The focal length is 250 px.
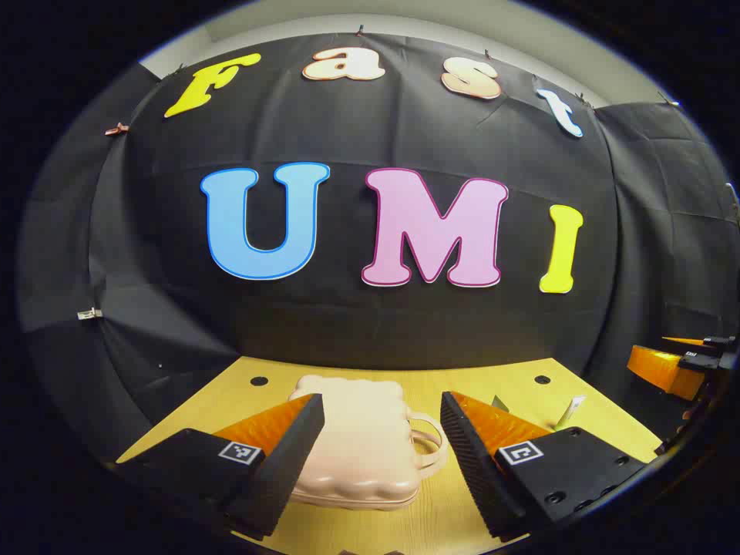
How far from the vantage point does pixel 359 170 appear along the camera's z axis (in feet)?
1.78

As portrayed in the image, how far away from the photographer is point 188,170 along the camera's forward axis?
1.711ft

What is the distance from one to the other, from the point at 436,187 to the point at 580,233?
1.657 feet

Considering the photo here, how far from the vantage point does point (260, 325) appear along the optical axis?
2.137 ft

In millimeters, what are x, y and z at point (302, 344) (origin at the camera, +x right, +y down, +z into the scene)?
(-196, 217, 669)

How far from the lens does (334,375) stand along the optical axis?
66.9 centimetres

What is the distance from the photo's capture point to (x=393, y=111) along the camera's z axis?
501mm

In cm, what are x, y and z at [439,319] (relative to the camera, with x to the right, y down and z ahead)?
(18.7, 12.8, 63.5)

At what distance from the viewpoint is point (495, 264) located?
58.4 cm

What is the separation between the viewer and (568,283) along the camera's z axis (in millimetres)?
599

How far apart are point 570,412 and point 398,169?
73.1 cm

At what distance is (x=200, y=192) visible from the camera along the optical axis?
20.94 inches

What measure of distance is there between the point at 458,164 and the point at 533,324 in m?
0.58

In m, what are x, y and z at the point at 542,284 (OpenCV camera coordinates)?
(0.507, 0.020, 0.601)

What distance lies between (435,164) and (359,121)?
23.3 cm

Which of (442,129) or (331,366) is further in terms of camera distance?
(331,366)

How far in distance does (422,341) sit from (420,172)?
508 mm

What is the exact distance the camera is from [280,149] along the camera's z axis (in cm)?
52.5

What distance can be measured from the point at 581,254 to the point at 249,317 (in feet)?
3.44

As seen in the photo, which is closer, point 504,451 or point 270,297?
point 504,451

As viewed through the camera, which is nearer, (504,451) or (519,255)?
(504,451)

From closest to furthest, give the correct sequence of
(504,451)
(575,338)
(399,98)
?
1. (504,451)
2. (399,98)
3. (575,338)

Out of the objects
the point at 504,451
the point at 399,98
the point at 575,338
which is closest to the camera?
the point at 504,451
